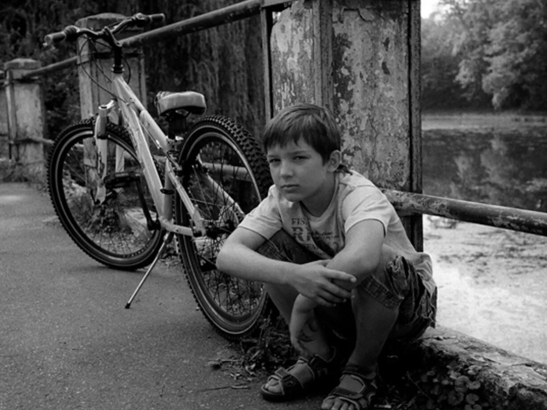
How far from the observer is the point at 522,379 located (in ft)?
5.98

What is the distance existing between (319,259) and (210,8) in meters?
8.87

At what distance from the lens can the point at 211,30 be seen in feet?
33.9

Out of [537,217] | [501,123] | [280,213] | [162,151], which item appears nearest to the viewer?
[537,217]

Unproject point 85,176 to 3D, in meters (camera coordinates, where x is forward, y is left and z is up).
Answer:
(4.60, 1.20, 0.18)

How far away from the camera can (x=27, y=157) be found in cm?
792

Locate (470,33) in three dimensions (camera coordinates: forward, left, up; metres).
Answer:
(11.76, -3.19, 2.78)

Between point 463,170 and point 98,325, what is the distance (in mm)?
7361

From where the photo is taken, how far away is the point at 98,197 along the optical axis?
382 centimetres

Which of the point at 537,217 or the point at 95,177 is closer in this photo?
the point at 537,217

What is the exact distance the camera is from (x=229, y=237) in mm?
2156

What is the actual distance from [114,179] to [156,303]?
805 mm

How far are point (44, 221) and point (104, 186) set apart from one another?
5.49ft

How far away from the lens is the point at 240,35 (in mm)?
10663

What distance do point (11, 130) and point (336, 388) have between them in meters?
6.80

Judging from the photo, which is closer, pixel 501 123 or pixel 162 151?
pixel 162 151

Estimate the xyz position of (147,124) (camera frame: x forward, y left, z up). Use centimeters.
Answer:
(322, 56, 36)

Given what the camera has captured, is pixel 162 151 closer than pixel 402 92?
No

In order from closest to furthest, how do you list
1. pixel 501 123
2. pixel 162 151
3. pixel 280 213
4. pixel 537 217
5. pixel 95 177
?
pixel 537 217 < pixel 280 213 < pixel 162 151 < pixel 95 177 < pixel 501 123

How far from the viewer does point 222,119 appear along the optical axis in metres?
2.64

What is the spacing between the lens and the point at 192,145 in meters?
2.88

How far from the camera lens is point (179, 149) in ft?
9.77

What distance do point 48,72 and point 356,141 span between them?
502 cm
